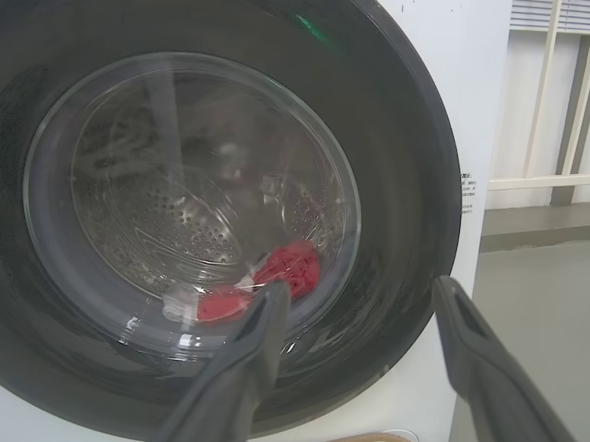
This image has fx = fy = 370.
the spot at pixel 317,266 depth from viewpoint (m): 0.455
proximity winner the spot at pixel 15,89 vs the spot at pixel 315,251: spot at pixel 15,89
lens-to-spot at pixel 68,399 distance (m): 0.387
